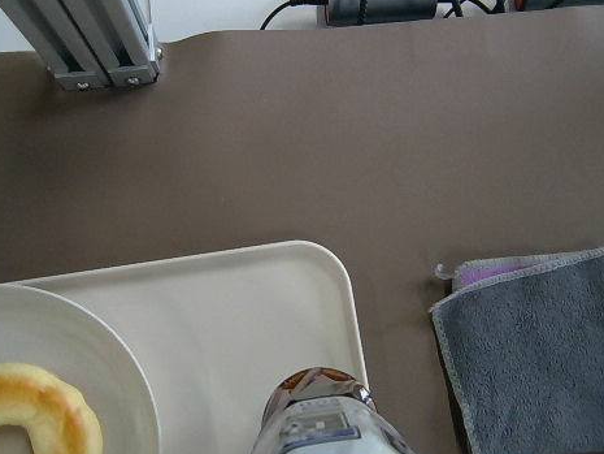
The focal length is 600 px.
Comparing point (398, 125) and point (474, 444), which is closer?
point (474, 444)

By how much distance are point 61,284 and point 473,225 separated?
0.894ft

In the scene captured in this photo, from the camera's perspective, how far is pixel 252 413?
14.83 inches

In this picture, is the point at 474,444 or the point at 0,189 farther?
the point at 0,189

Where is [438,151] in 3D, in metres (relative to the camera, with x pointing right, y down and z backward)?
(0.094, -0.052, -0.414)

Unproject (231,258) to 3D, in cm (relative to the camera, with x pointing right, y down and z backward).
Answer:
(-4.6, 2.0, -39.1)

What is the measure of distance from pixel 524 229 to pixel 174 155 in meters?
0.241

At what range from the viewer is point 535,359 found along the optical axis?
0.384 m

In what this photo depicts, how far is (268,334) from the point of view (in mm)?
385

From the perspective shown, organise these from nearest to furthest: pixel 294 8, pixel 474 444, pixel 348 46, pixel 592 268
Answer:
1. pixel 474 444
2. pixel 592 268
3. pixel 348 46
4. pixel 294 8

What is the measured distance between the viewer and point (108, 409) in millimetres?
369

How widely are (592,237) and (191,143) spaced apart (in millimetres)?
279

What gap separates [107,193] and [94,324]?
3.55 inches

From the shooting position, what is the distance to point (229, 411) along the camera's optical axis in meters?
0.376

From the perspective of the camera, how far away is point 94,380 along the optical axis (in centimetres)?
37.1

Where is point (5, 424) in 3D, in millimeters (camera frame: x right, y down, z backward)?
(-178, 119, -357)

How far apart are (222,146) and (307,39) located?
9.7 cm

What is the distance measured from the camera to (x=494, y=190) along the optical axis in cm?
41.1

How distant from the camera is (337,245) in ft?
1.310

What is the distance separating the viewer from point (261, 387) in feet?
1.243

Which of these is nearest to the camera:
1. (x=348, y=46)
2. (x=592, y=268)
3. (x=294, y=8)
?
(x=592, y=268)

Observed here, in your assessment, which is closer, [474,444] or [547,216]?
[474,444]

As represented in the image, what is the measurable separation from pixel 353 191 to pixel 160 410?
0.188m
